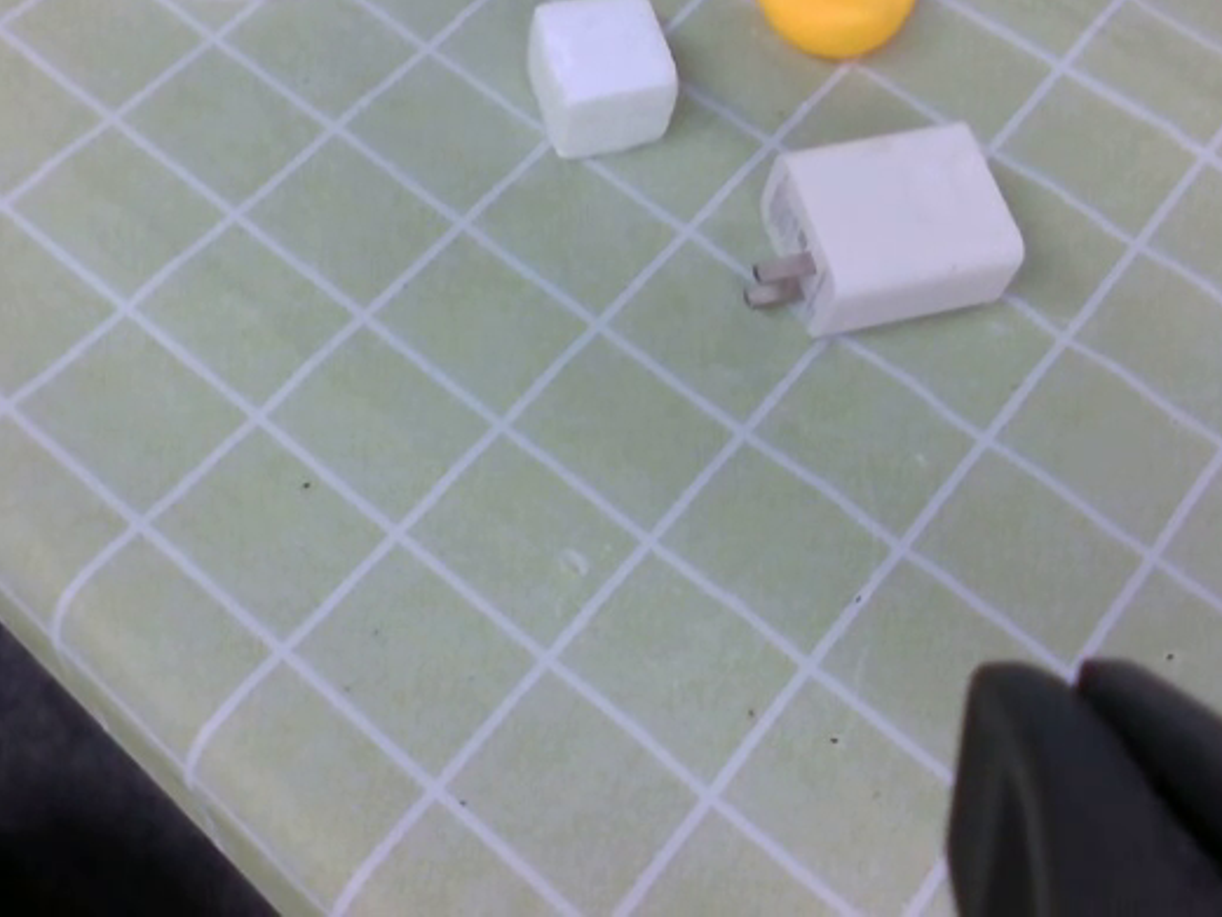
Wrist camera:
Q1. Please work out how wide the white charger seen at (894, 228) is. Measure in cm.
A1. 6.0

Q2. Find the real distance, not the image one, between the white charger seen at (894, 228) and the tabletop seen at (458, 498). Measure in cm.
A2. 13.3

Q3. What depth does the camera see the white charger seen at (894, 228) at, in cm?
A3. 36.9

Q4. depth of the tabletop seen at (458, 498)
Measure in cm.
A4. 36.1

